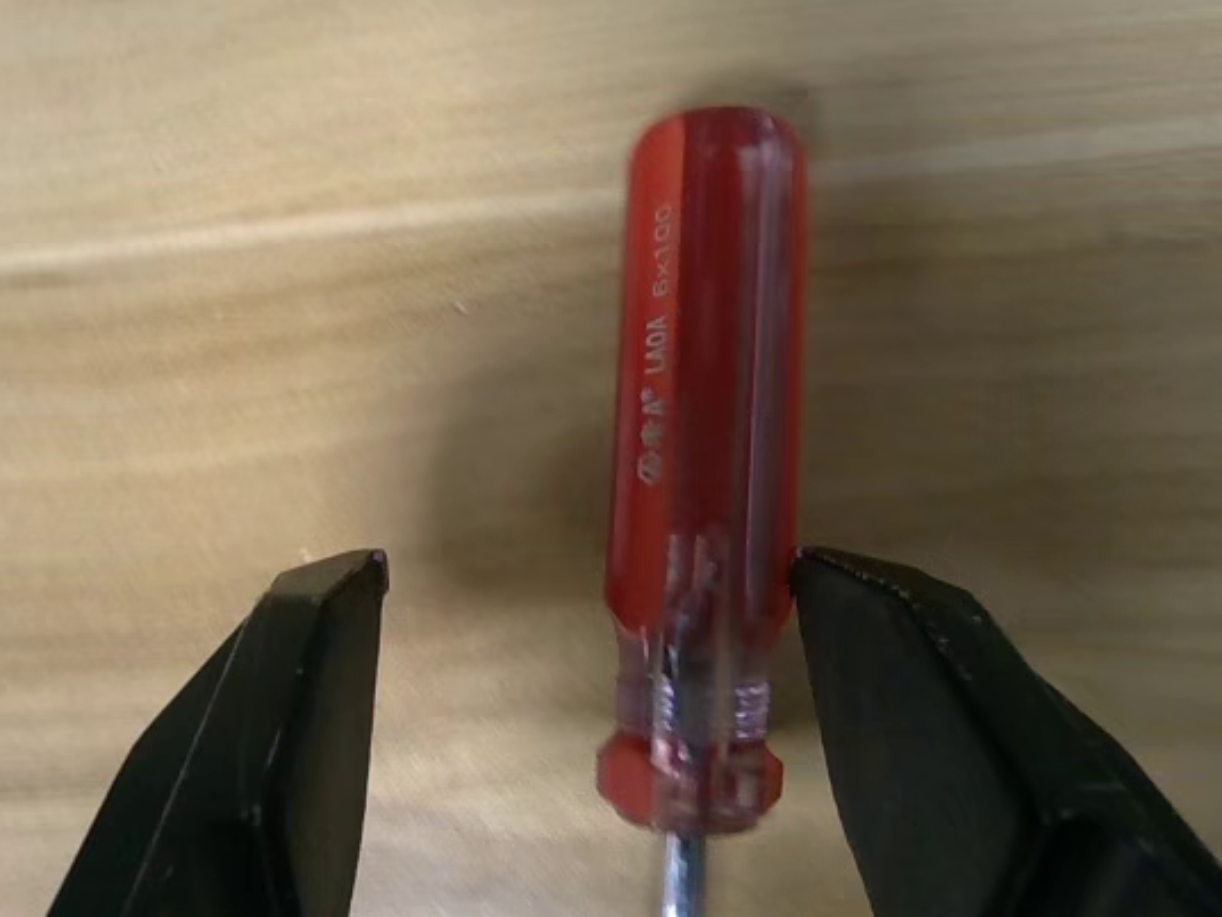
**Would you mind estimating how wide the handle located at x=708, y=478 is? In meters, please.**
0.022 meters

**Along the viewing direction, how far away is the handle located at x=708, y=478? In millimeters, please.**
104 millimeters

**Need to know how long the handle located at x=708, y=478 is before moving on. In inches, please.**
3.3 inches

